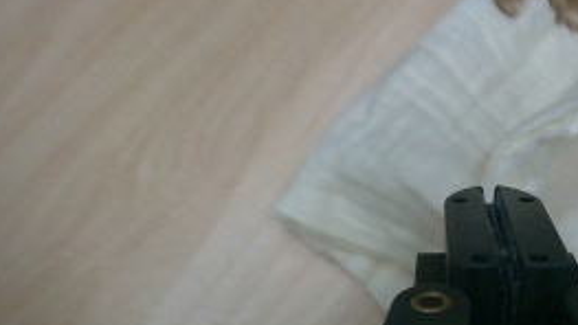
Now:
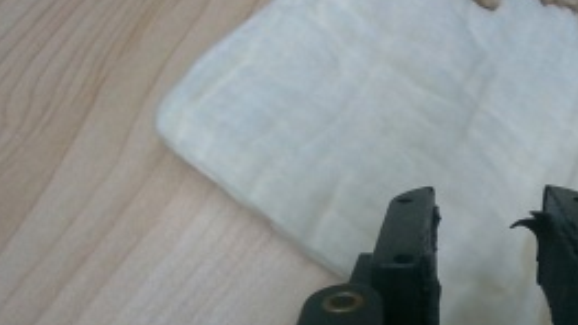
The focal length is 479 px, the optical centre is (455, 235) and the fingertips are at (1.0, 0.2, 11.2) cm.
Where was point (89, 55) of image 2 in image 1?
[253, 102]
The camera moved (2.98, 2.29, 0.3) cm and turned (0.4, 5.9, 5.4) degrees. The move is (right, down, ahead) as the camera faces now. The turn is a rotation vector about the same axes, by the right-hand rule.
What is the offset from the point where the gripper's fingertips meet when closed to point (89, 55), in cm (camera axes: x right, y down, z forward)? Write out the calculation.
Same point in image 1: (253, 102)
Lens distortion: small
Corrected for the turn = (253, 102) rotated by (-0.4, -5.9, -5.4) degrees = (180, 122)
Disparity in x = 180 - 89 = 91 px
Pixels from centre = 180 - 455 = -275 px
Depth = (focal length * move right - pixels from centre * move ahead) / disparity = (479 * 2.98 - (-275) * 0.3) / 91 = (1427.42 - (-82.5)) / 91 = 1509.92 / 91 = 16.6 cm
Right of the camera: about -12.9 cm
Down from the camera: about -6.3 cm
Offset = (right, down, depth) - fingertips = (-12.9, -6.3, 16.6) - (1.0, 0.2, 11.2) = (-13.9, -6.5, 5.4) cm
Between the fingers? no
